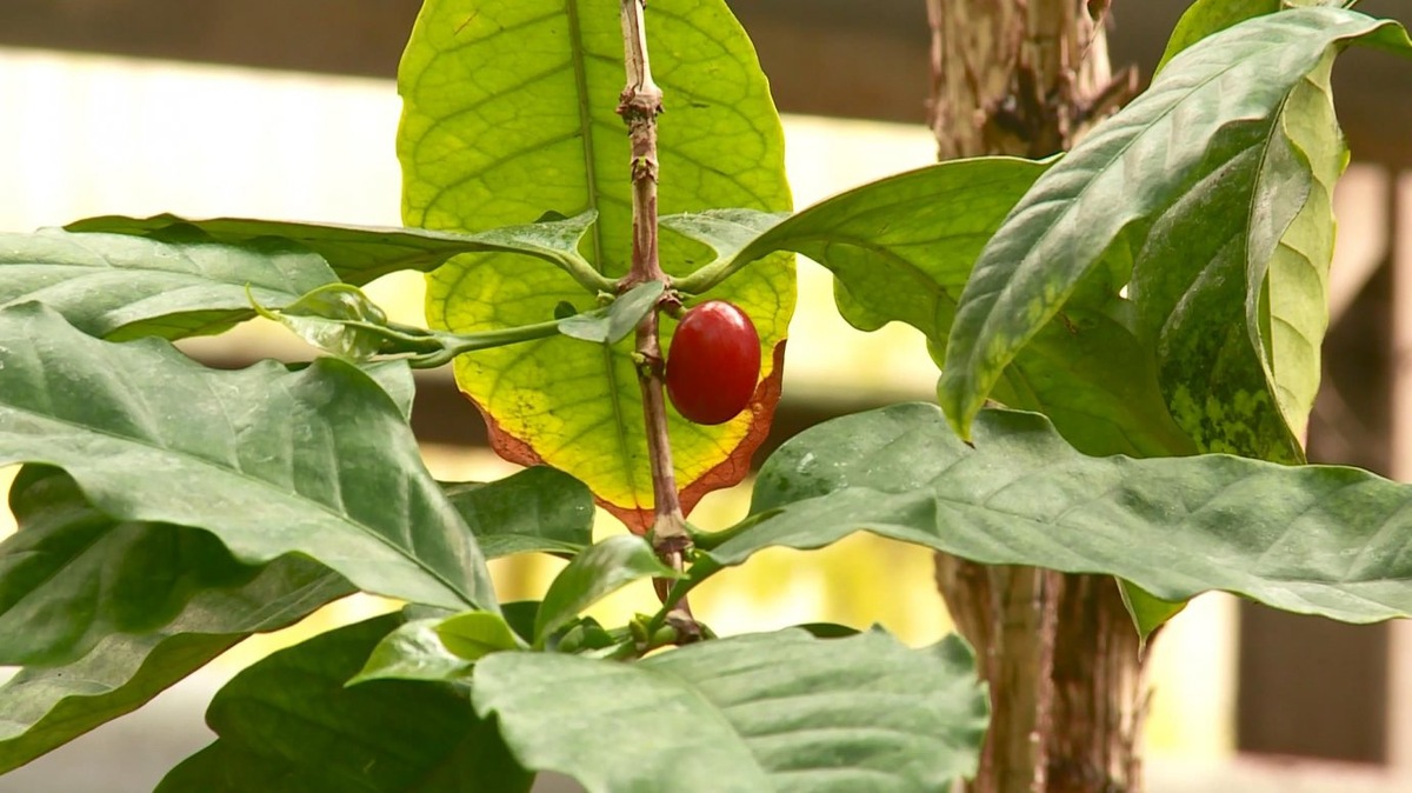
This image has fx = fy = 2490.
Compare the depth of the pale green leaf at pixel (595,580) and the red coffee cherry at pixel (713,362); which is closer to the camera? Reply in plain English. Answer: Measured from the camera, the closer of the pale green leaf at pixel (595,580) and the red coffee cherry at pixel (713,362) is the pale green leaf.
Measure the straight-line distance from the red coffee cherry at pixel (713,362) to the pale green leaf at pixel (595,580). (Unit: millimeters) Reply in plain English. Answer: distance from the red coffee cherry at pixel (713,362) to the pale green leaf at pixel (595,580) is roughly 54 millimetres
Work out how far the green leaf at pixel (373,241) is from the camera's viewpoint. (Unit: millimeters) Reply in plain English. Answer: The green leaf at pixel (373,241) has a depth from the camera of 340 millimetres.
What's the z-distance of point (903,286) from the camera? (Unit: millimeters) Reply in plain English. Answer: The z-distance from the camera to point (903,286) is 359 millimetres.
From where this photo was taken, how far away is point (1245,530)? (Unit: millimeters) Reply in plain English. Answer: From the look of it, point (1245,530) is 300 millimetres from the camera.
